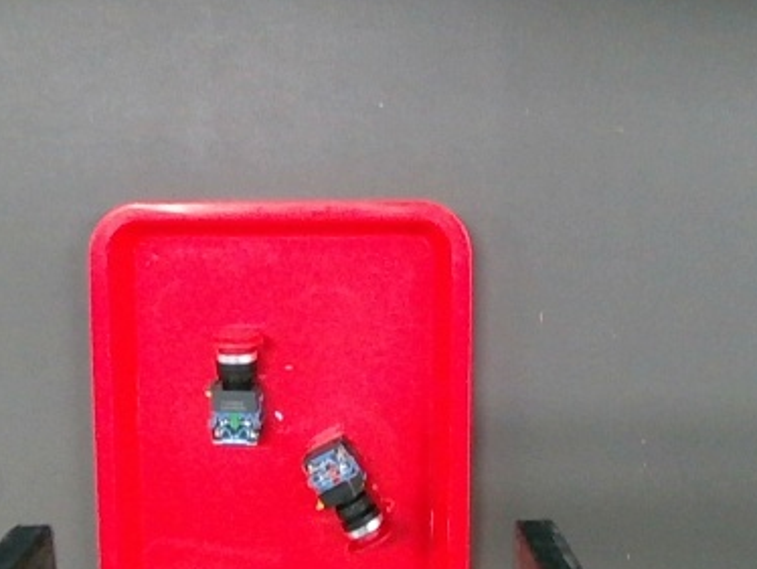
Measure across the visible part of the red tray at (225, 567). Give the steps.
Real span ≈ 26.8 cm
Opposite edges: (96, 433), (468, 433)
Span in the image = 468 − 96 = 372 px
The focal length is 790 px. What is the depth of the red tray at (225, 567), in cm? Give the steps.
Depth = focal length × real span / span in the image = 790 × 26.8 / 372 = 56.9 cm
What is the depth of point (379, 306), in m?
0.568
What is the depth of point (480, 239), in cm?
56.1
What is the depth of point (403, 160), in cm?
55.9
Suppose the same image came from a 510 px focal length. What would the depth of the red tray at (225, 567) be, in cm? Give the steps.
Depth = focal length × real span / span in the image = 510 × 26.8 / 372 = 36.7 cm
